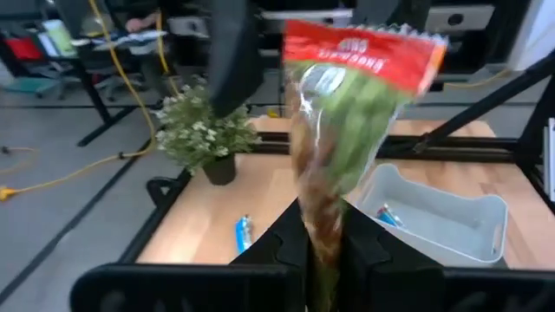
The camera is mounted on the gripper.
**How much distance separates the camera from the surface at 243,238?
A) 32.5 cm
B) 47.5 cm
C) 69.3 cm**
B

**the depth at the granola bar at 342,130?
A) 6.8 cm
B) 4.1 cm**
A

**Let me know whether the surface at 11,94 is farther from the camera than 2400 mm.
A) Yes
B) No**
A

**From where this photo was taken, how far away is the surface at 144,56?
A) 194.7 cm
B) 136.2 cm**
A

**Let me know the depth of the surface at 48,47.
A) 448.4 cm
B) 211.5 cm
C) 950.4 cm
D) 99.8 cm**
B

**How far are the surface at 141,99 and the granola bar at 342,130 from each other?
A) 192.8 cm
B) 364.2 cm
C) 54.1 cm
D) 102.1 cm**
B

